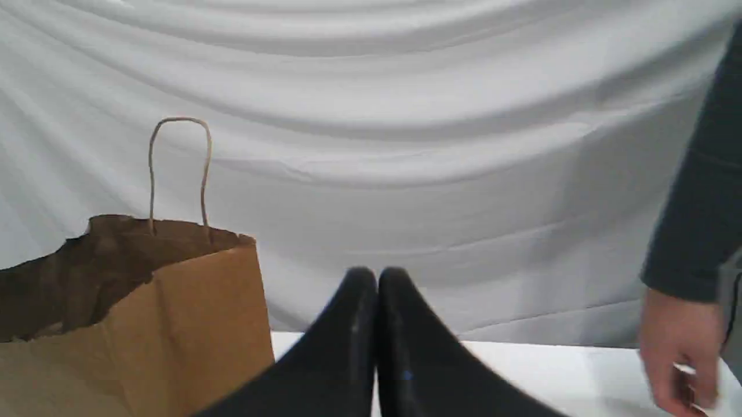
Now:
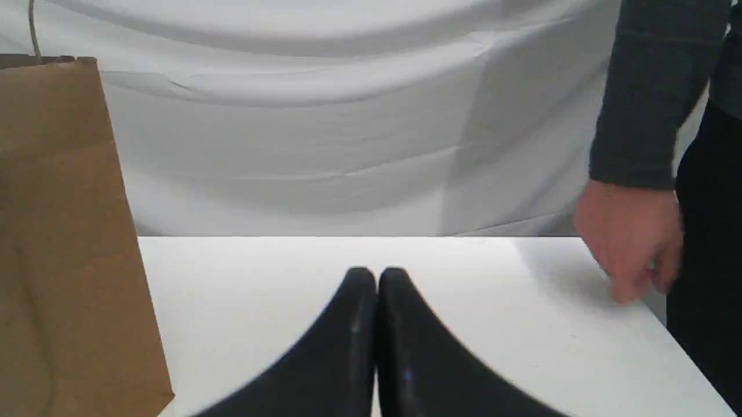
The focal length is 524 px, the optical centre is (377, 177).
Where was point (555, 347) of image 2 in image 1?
out of view
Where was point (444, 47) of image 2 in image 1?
[544, 129]
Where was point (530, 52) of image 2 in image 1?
[637, 131]
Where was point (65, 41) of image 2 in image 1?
[198, 136]
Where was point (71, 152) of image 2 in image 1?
[233, 318]
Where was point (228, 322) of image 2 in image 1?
out of view
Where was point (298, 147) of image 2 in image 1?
[400, 225]
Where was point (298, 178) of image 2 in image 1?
[399, 254]
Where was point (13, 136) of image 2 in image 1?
[193, 314]
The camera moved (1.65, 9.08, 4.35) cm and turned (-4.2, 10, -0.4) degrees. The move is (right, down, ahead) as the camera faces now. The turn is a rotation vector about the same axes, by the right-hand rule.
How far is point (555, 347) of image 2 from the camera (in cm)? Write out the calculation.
Match in image 1: out of view, so can't triangulate
Depth ≈ 51.0 cm
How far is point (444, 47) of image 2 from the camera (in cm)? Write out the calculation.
Match in image 1: (544, 129)
Lens distortion: small
Without the rotation = (544, 129) rotated by (4.2, -10, 0.4) degrees = (449, 93)
Disparity in y = 93 − 47 = 46 px
Pixels from centre = 93 − 177 = -84 px
Depth = (focal length × move down − pixels from centre × move ahead) ÷ disparity = (524 × 9.08 − (-84) × 4.35) ÷ 46 = (4757.92 − (-365.4)) ÷ 46 = 5123.32 ÷ 46 = 111.4 cm
